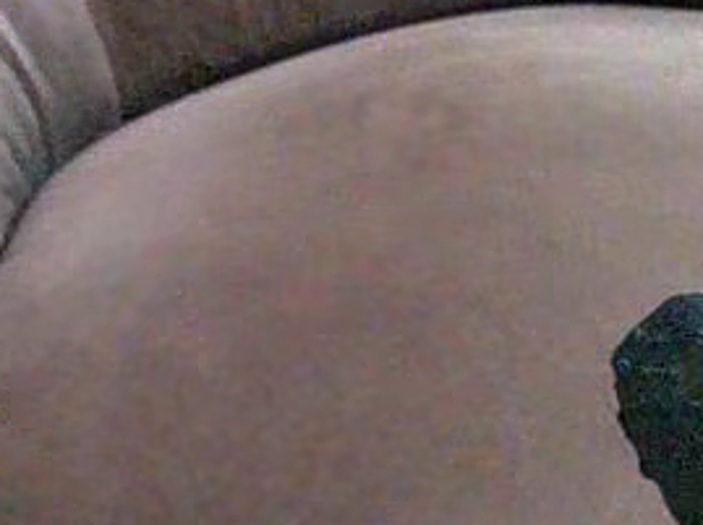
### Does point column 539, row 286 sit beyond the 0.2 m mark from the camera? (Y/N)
Y

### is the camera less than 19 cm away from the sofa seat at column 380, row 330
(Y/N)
N

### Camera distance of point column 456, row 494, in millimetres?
around 412 mm

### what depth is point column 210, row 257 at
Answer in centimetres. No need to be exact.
around 53 cm

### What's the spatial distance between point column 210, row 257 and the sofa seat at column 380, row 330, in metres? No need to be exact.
around 0.11 m

